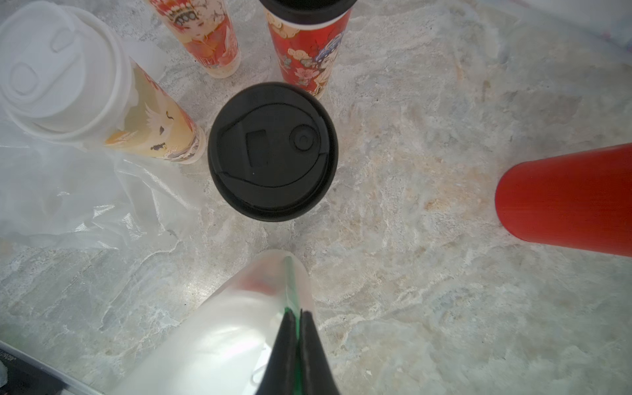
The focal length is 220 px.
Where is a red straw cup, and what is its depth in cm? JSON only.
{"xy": [563, 198], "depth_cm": 23.2}
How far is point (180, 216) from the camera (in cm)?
32.1
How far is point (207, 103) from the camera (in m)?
0.33
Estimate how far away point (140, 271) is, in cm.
31.8
